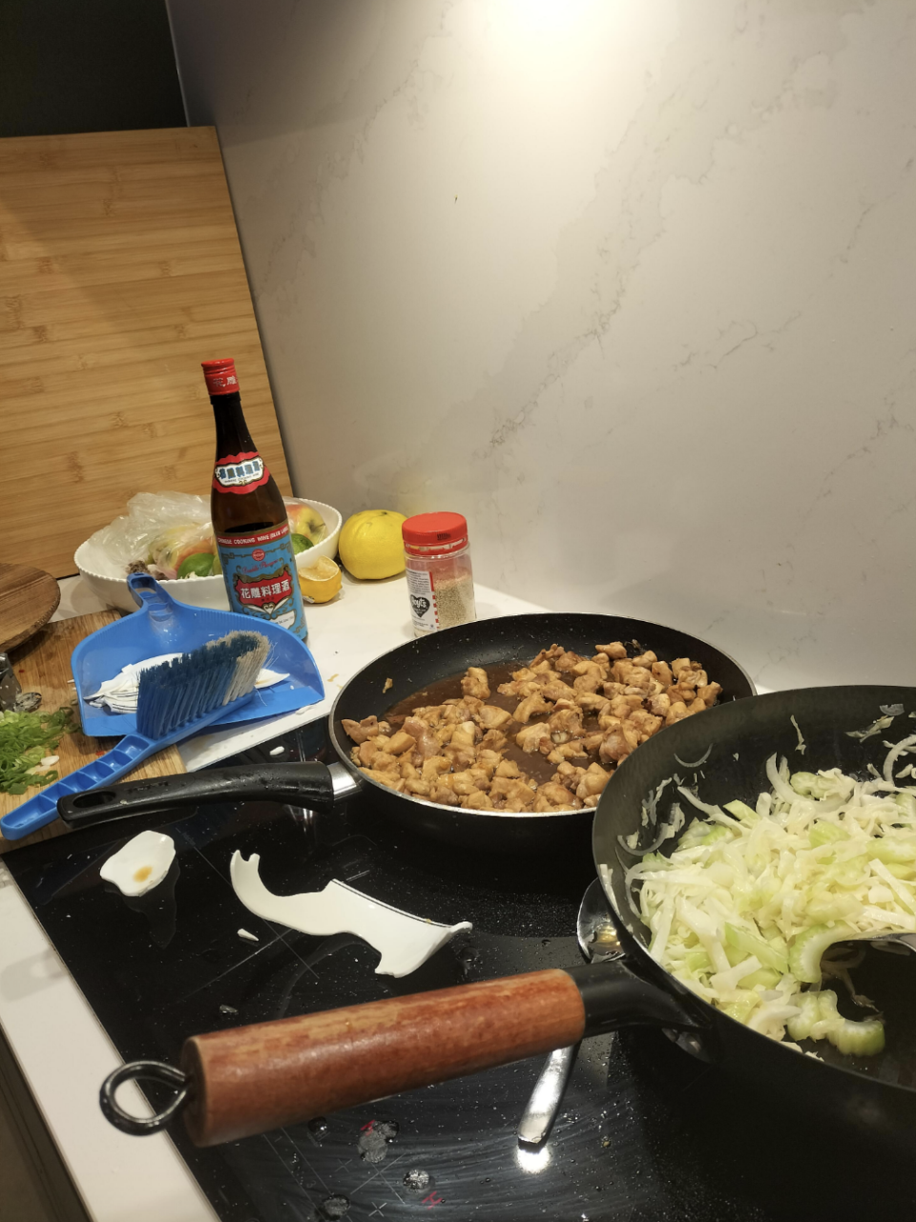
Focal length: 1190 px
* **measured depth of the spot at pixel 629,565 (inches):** 41.1
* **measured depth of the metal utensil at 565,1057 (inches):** 26.8
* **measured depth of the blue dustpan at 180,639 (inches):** 43.3
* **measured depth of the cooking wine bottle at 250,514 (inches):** 43.0
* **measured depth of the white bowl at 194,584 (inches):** 45.8
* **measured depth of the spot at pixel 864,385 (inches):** 32.2
